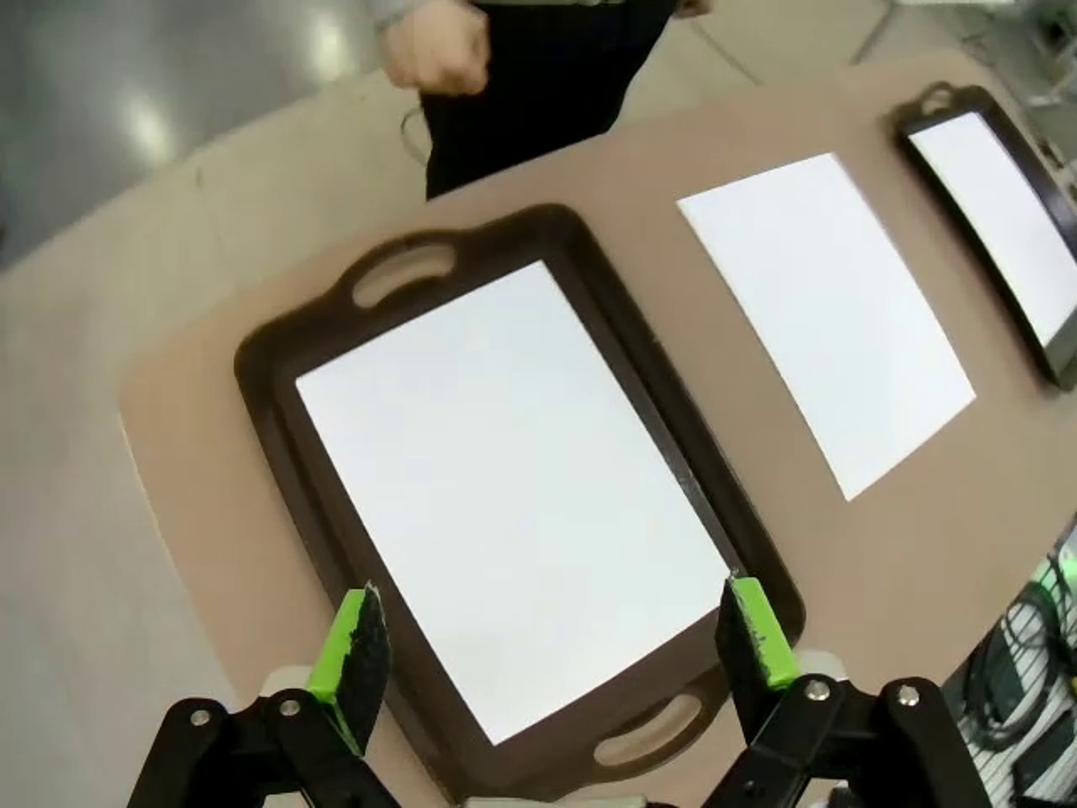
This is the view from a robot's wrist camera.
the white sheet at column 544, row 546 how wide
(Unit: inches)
~8in.
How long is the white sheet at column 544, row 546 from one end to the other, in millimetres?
~299mm.
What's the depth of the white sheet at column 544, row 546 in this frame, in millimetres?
~420mm.
